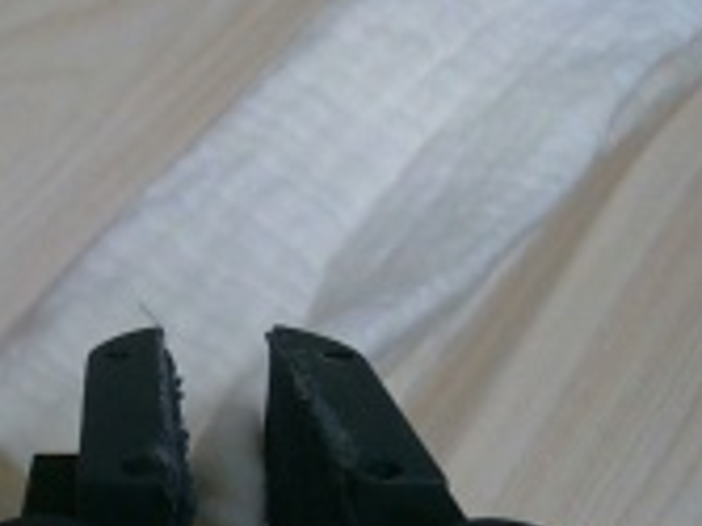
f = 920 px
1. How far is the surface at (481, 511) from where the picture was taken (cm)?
Approximately 17.4 centimetres
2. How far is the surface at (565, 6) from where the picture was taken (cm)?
Approximately 24.7 centimetres
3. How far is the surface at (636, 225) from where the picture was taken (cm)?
Approximately 23.3 centimetres
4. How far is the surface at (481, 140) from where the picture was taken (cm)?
Approximately 21.4 centimetres
